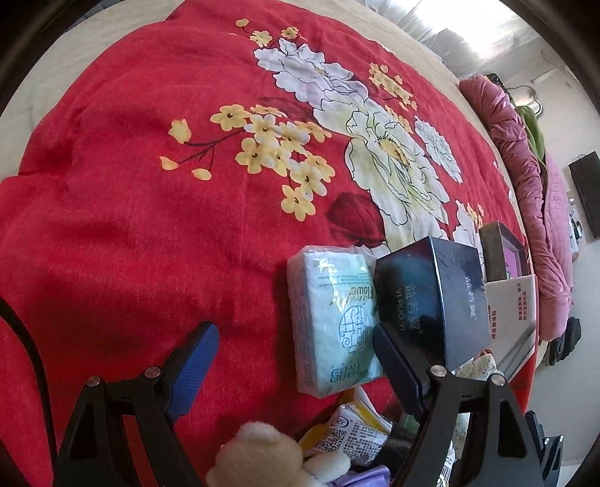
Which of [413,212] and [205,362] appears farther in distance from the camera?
[413,212]

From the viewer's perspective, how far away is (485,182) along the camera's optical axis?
338mm

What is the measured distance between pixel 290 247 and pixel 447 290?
0.293 feet

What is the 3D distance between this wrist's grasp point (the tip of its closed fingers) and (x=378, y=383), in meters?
0.082

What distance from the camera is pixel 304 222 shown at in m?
0.137

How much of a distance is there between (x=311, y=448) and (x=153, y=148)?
19.4 cm

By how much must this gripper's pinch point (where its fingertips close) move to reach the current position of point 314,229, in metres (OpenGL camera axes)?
(0.010, 0.054, -0.009)

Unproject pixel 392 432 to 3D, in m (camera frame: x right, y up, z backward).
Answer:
(0.056, -0.100, -0.100)

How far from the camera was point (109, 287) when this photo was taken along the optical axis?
80 mm

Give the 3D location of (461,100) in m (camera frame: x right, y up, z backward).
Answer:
(0.648, 0.642, -0.562)

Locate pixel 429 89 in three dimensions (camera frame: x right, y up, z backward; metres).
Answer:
(0.282, 0.369, -0.325)

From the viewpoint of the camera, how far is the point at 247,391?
104 mm

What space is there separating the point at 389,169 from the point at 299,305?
0.495 feet

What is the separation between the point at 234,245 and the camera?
0.377 ft

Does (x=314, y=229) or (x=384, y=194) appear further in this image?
(x=384, y=194)

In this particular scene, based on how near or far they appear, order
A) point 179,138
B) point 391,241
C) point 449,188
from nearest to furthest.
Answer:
point 179,138 → point 391,241 → point 449,188

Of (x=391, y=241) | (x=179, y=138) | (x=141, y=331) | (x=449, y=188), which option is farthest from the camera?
(x=449, y=188)

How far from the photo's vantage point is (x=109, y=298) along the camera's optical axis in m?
0.079

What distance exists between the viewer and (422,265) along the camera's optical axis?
109 millimetres

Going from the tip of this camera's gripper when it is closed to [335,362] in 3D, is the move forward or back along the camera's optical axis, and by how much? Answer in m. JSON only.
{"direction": "back", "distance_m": 0.030}

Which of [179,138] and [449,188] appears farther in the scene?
[449,188]

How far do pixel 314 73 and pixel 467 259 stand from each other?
0.247m

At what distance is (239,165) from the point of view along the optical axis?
12.6 centimetres

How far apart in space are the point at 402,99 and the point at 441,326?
337 mm

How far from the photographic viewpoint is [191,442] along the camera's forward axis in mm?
82

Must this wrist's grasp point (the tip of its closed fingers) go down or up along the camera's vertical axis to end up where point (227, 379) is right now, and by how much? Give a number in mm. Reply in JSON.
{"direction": "down", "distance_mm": 24}
